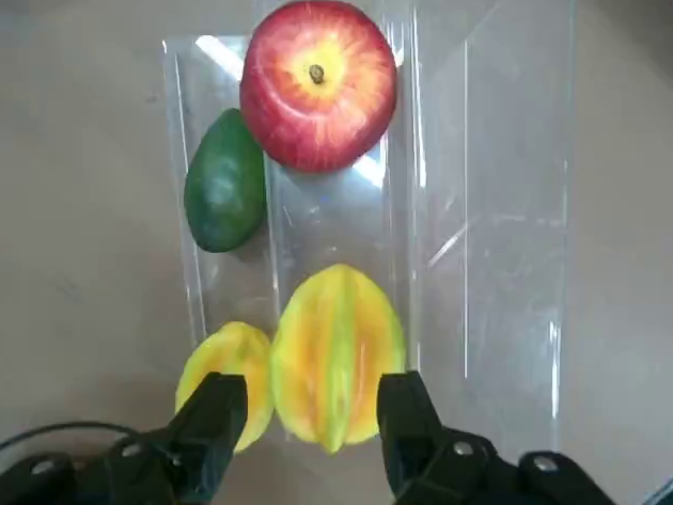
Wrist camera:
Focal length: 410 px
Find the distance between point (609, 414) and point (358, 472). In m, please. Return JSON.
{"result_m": 0.240}
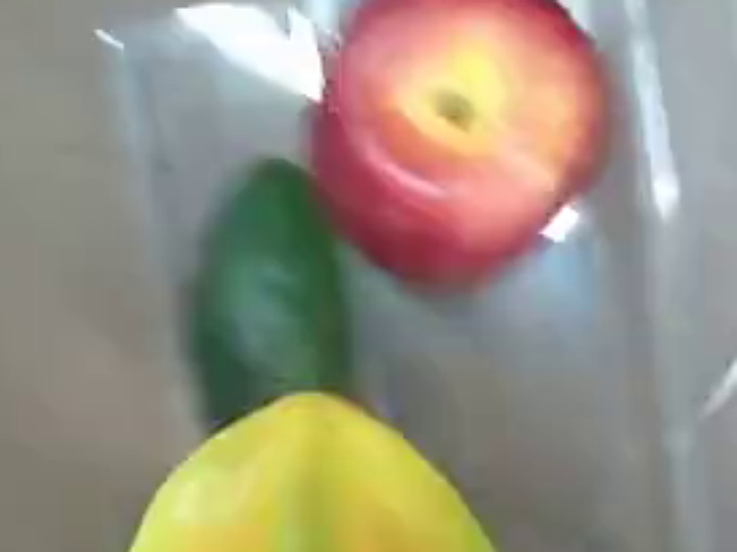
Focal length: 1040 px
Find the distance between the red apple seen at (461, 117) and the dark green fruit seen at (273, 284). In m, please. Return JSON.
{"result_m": 0.106}
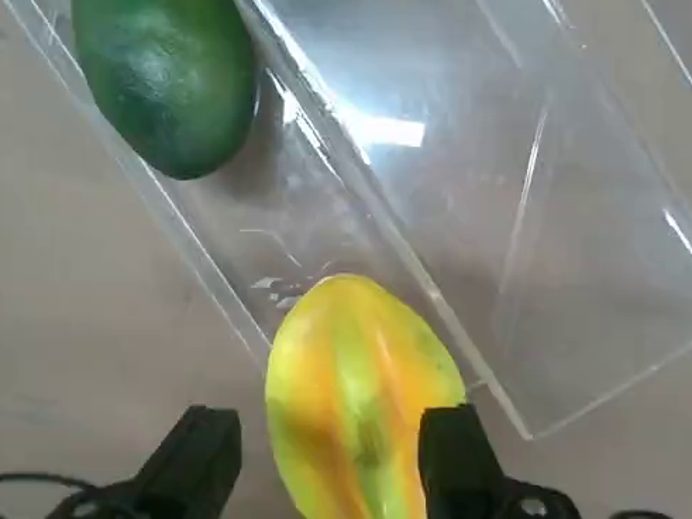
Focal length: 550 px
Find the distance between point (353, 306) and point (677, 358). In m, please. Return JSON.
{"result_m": 0.177}
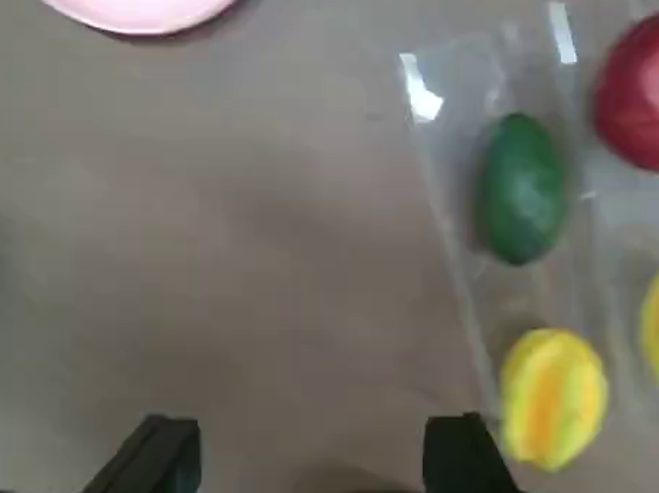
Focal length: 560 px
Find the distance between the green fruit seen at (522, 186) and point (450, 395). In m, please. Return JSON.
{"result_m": 0.206}
